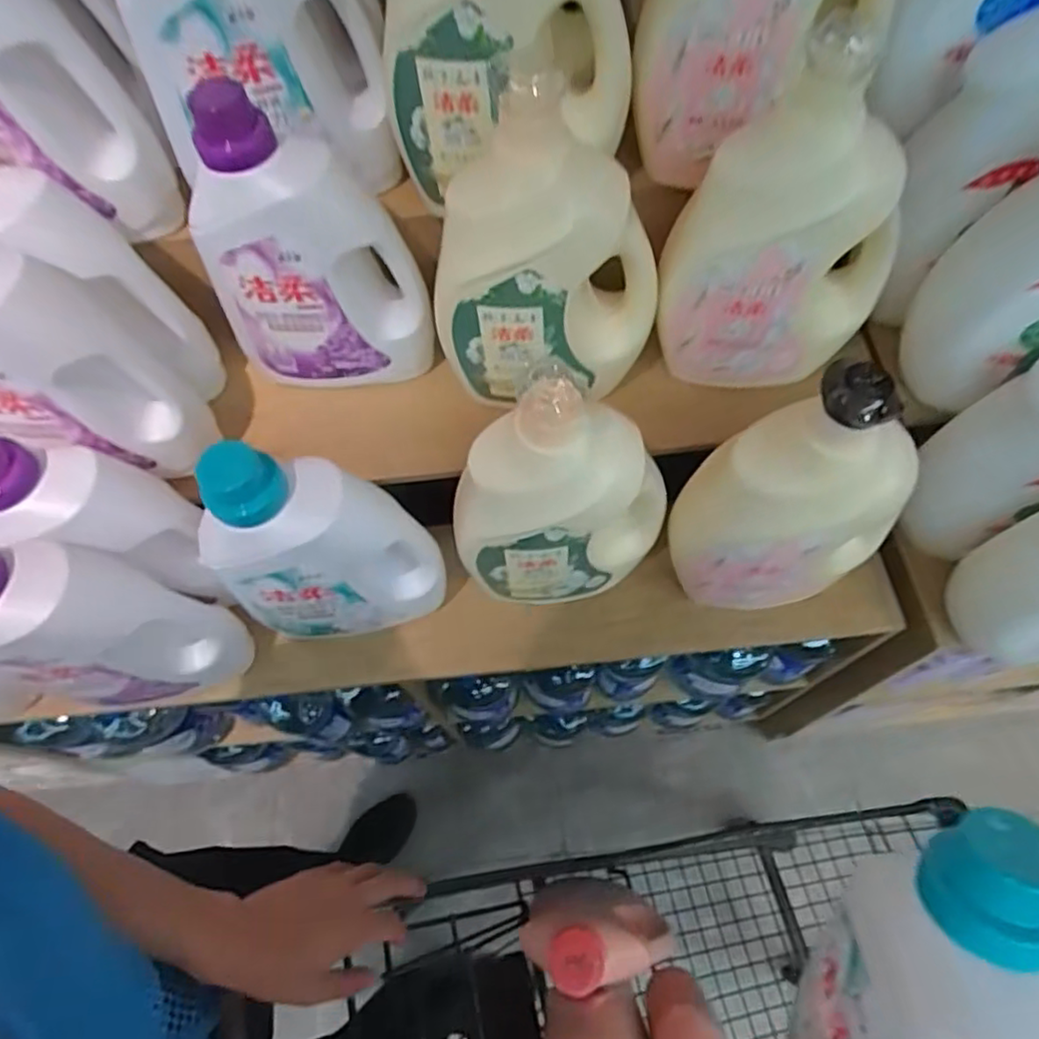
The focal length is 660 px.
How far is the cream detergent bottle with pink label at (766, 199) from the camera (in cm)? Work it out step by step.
Edges: (880, 35), (681, 381)
Physical size: about 38.9 cm
Size in the image = sqrt((880 - 681)^2 + (381 - 35)^2) = 399 px
Depth = focal length * physical size / size in the image = 660 * 38.9 / 399 = 64.3 cm
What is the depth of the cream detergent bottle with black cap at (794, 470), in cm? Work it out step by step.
Edges: (673, 570), (900, 403)
Physical size: about 27.5 cm
Size in the image = sqrt((900 - 673)^2 + (570 - 403)^2) = 282 px
Depth = focal length * physical size / size in the image = 660 * 27.5 / 282 = 64.4 cm
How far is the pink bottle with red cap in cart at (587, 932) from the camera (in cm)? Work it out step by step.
Edges: (520, 939), (673, 939)
Physical size: about 18.4 cm
Size in the image = 673 - 520 = 153 px
Depth = focal length * physical size / size in the image = 660 * 18.4 / 153 = 79.4 cm
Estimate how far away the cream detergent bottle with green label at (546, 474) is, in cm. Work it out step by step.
Edges: (555, 373), (555, 603)
Physical size: about 23.4 cm
Size in the image = 603 - 373 = 230 px
Depth = focal length * physical size / size in the image = 660 * 23.4 / 230 = 67.1 cm
